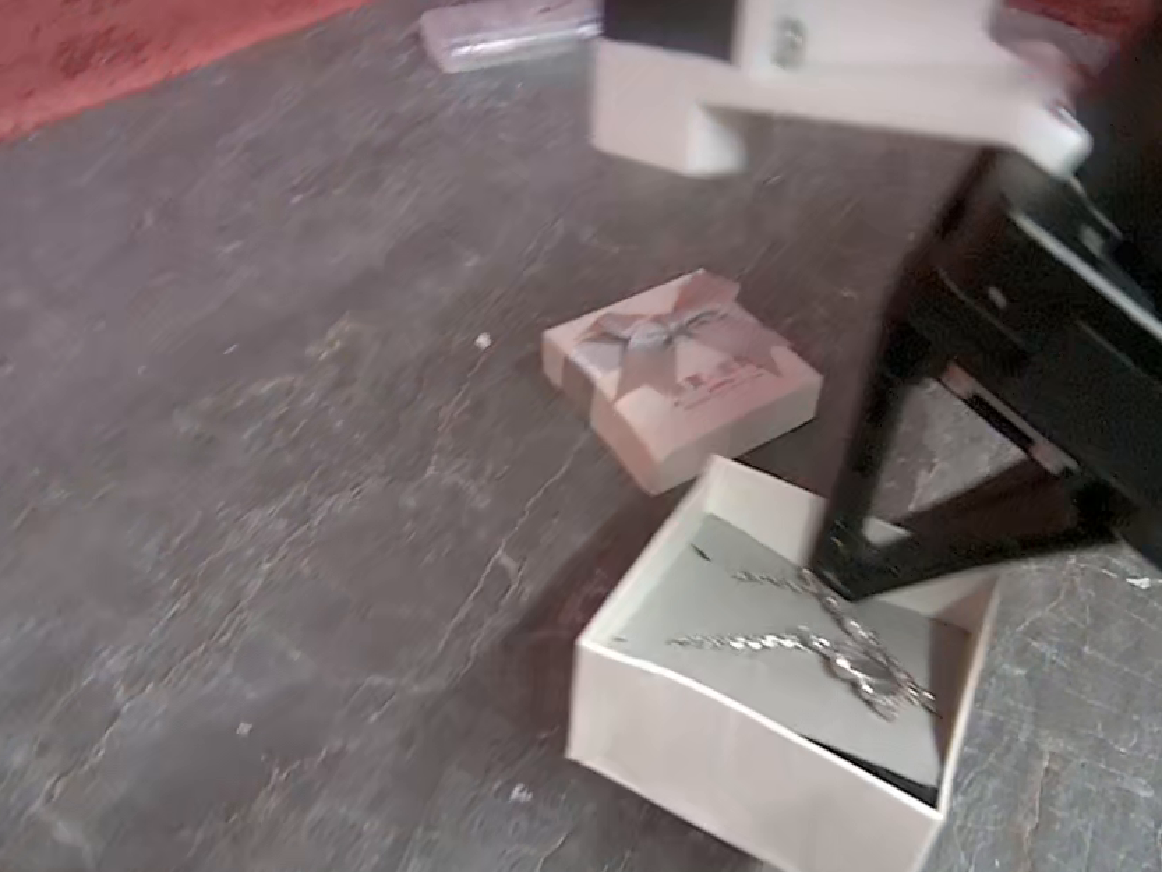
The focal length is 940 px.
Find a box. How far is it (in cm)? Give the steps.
Location: (744, 740)
Opposite edges: (619, 584), (959, 758)
Apparent size = √((959 − 619)² + (758 − 584)²) = 382 px
True size ≈ 7.5 cm
Depth = focal length × true size / apparent size = 940 × 7.5 / 382 = 18.5 cm
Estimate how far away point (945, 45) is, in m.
0.161
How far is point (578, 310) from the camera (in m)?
0.390
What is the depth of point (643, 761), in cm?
19.2
